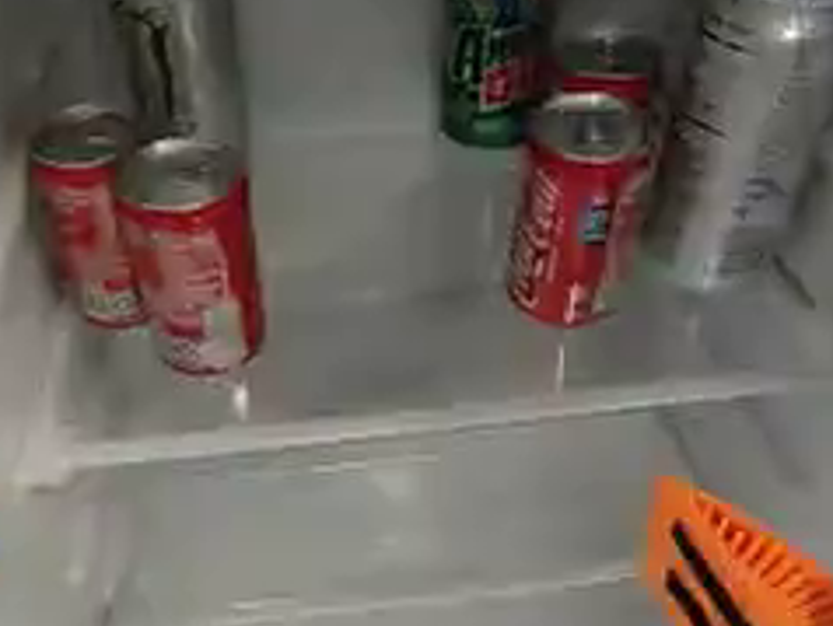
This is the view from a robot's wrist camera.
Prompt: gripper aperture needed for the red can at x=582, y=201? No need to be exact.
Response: 5 cm

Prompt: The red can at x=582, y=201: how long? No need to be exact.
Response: 11 cm

